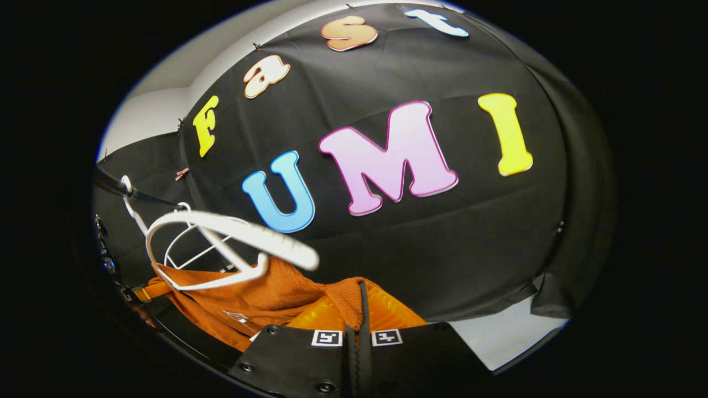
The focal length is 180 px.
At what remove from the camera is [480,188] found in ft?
1.402

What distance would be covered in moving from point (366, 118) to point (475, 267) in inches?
27.70

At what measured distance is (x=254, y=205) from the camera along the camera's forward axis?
67.4 cm

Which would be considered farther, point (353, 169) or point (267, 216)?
point (267, 216)

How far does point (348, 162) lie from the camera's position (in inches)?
20.05

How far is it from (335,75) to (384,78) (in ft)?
0.523

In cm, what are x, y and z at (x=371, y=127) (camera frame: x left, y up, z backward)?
(-4.4, 24.5, -45.8)

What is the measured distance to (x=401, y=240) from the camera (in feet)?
1.829

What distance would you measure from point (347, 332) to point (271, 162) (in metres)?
0.640

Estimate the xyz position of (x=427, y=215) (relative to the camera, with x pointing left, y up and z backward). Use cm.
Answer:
(-21.7, -4.2, -50.6)

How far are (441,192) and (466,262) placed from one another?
32.5 centimetres

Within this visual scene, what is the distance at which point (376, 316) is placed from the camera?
84 millimetres

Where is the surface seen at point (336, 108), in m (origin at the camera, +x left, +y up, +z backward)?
(0.060, 0.327, -0.464)

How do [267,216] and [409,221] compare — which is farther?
[267,216]

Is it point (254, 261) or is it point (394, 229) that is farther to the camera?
point (254, 261)

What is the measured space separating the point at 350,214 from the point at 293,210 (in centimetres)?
22.1

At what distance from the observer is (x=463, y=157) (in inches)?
16.26

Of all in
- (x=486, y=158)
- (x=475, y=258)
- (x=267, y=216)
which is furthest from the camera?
(x=267, y=216)

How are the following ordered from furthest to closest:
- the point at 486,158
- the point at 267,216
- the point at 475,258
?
the point at 267,216 → the point at 475,258 → the point at 486,158

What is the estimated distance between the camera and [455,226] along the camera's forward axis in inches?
19.33

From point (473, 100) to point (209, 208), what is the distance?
1.232 meters

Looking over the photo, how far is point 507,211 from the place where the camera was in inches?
16.44

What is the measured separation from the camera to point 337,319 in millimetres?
83
